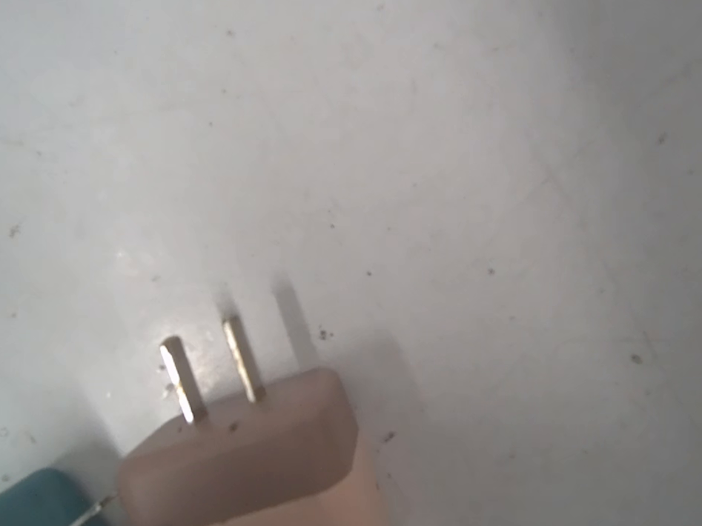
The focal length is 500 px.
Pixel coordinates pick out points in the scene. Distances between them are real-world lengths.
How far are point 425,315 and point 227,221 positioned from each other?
44 mm

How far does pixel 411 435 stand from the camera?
100 mm

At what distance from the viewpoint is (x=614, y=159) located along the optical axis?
9.5 centimetres

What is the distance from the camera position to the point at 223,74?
10.0 centimetres

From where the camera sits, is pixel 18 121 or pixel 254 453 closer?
pixel 254 453

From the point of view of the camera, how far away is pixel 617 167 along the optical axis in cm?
9.5

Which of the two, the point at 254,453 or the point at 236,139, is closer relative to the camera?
the point at 254,453

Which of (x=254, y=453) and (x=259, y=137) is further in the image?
(x=259, y=137)

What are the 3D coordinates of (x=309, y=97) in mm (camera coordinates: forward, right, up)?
(99, -8, 30)

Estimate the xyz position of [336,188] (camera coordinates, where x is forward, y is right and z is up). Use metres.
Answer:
(0.099, -0.003, 0.013)

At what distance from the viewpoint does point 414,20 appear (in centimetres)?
9.7

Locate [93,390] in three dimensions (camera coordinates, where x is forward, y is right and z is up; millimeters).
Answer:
(105, -57, -26)

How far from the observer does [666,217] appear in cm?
9.5

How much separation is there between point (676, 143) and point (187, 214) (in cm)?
9.3

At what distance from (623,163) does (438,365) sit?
4.9 centimetres

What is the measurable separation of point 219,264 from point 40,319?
42 millimetres

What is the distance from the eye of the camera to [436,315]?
0.099 meters

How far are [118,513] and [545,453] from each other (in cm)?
9.2

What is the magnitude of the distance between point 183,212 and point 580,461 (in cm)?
9.2

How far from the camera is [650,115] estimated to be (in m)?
0.094

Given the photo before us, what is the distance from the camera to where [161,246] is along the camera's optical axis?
0.103m
